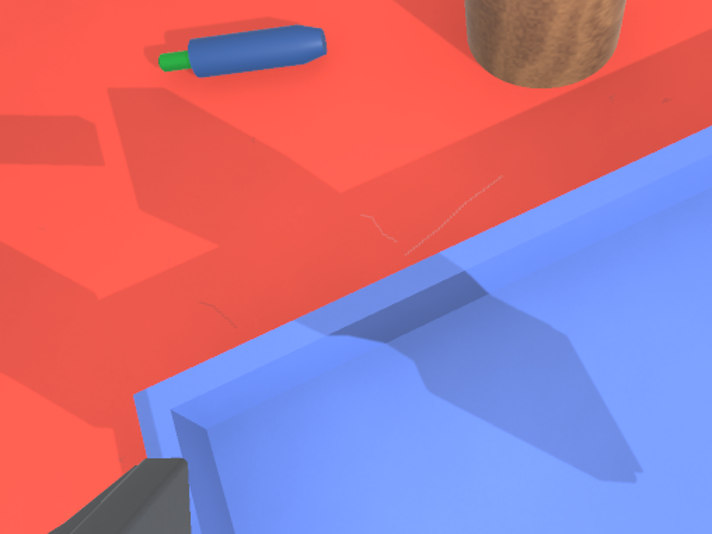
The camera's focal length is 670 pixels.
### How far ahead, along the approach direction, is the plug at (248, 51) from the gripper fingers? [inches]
The approach depth from the fingertips to the plug at (248, 51) is about 3.5 inches.

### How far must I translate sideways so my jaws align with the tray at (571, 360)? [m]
Centering the tool tip on the tray at (571, 360) calls for a sideways translation of 0.027 meters right.

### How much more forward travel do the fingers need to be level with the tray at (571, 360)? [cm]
The forward distance from the fingertips along the gripper's pointing direction to the tray at (571, 360) is 3.5 centimeters.

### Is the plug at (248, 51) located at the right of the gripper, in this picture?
no

